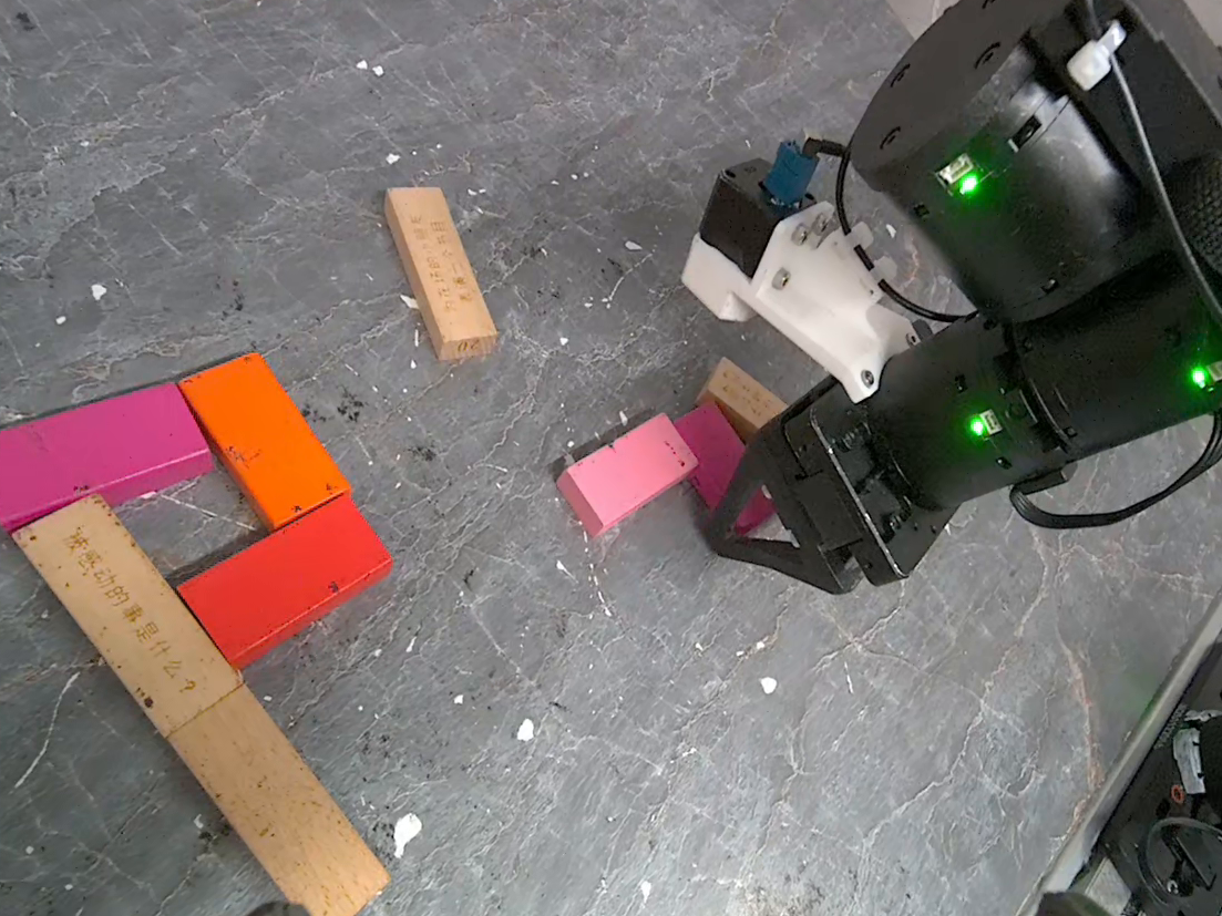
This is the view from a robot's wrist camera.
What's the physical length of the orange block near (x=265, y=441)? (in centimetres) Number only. 5.9
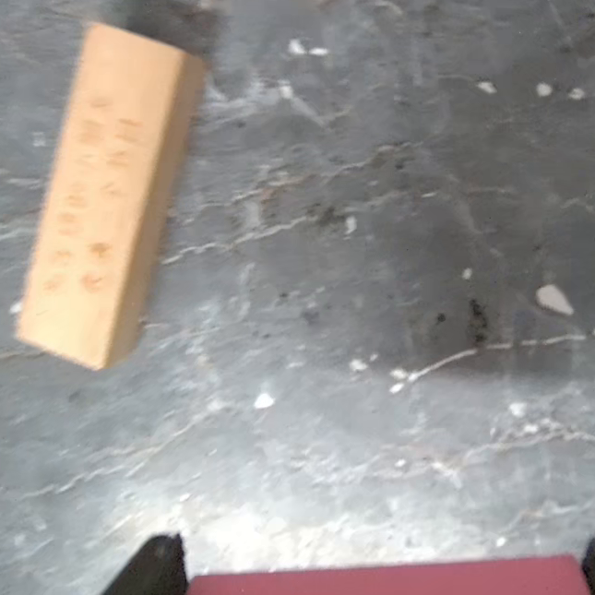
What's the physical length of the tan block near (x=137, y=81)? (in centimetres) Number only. 7.3
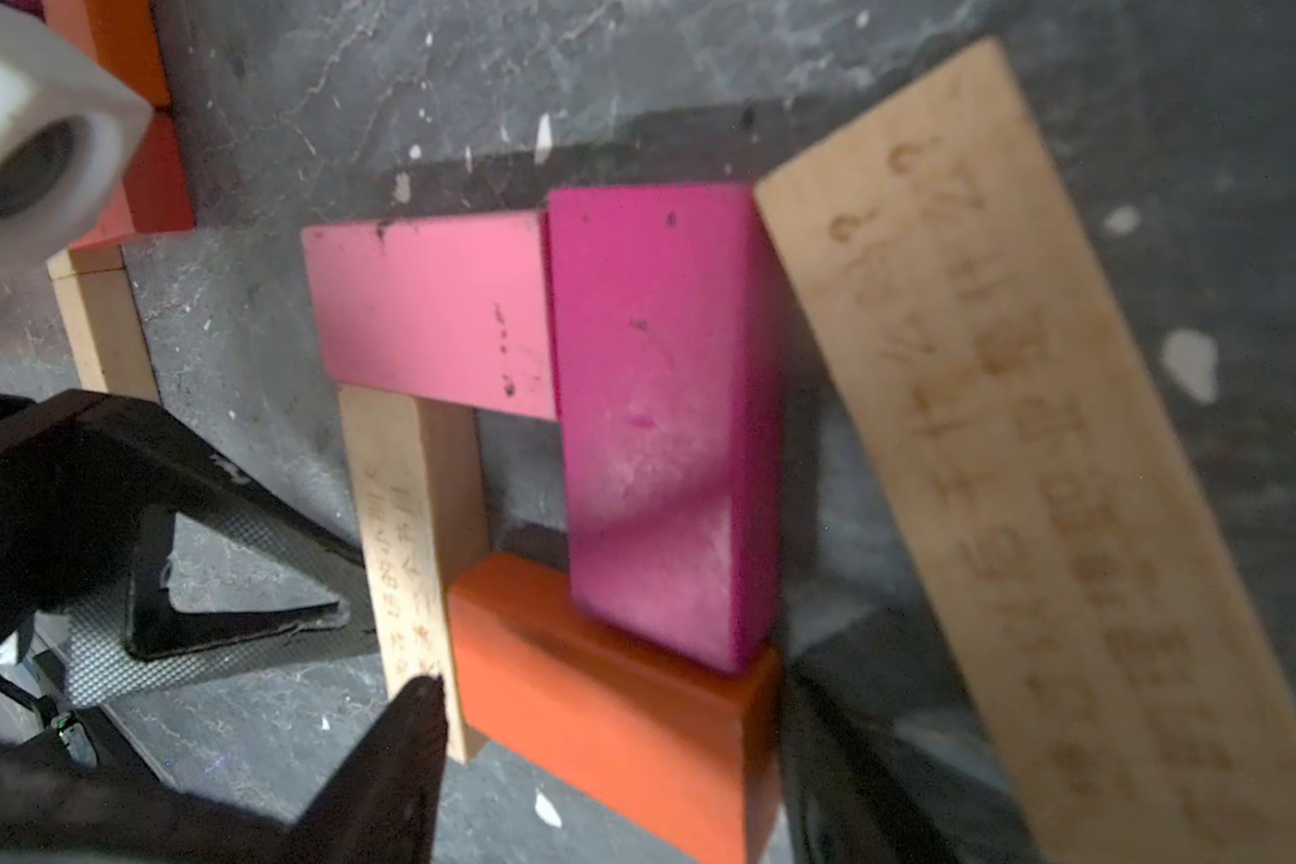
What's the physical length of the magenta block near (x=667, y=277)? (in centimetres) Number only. 5.9
